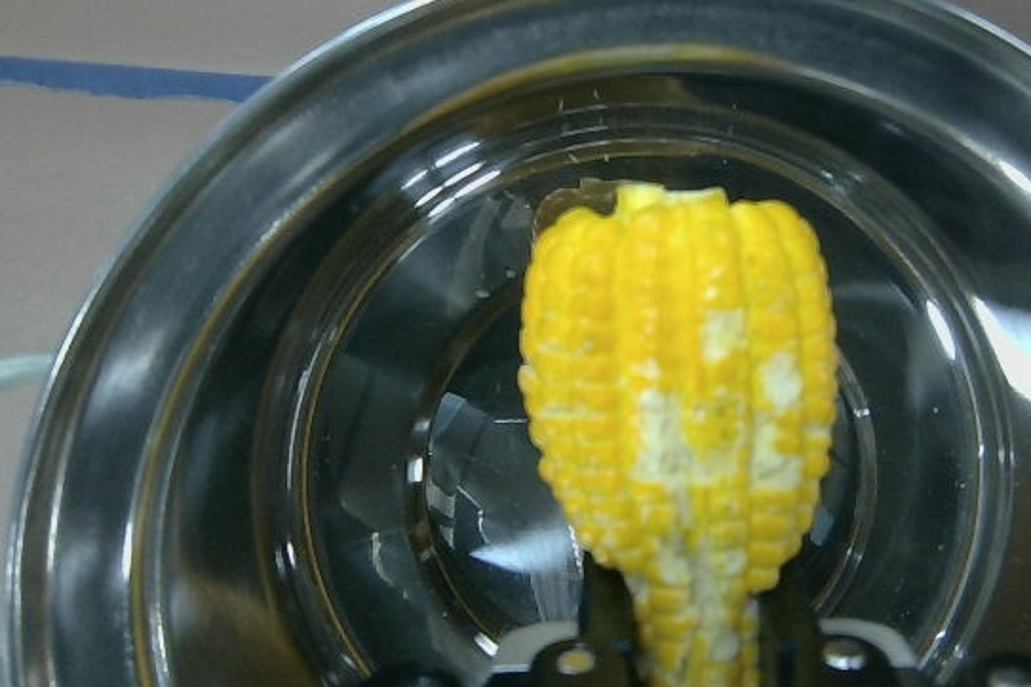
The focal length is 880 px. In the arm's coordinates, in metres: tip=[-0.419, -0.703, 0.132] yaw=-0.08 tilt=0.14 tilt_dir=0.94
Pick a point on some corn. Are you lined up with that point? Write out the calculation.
Corn: at (681, 383)
Going straight down, the gripper lands at: (682, 586)
Gap right in the picture ≈ -0.004 m
Gap up in the picture ≈ 0.041 m
Picture right, in the arm's axes = (cos(yaw), sin(yaw)) = (cos(-0.08), sin(-0.08)) = (0.997, -0.080)
Picture up, in the arm's axes = (-sin(yaw), cos(yaw)) = (0.080, 0.997)
Move = gap right × picture right + gap up × picture up = -0.004 × (0.997, -0.080) + 0.041 × (0.080, 0.997) = (-0.001, 0.041) m
New position = tip + move = (-0.419, -0.703) + (-0.001, 0.041) = (-0.420, -0.662) m
Distance to move = √((-0.001)² + 0.041²) = 0.041 m
Lined up (within 0.02 m)? 0.041 ≥ 0.02, so no
